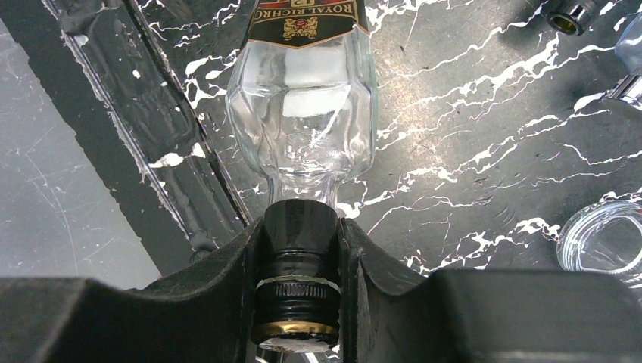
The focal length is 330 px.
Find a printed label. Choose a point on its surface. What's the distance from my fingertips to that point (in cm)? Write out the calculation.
Where the fingertips would meet: at (304, 223), depth: about 14.9 cm
Printed label: at (291, 23), depth: about 15.6 cm
Ahead = object depth - fingertip depth = 15.6 - 14.9 = 0.7 cm
Right of the fingertips: about -0.7 cm
Down from the fingertips: about -9.5 cm
Distance = sqrt(ahead^2 + right^2 + down^2) = sqrt(0.7^2 + (-0.7)^2 + (-9.5)^2) = 9.6 cm
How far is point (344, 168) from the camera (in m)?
0.145
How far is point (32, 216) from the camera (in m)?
0.371
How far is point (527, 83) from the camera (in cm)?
29.4
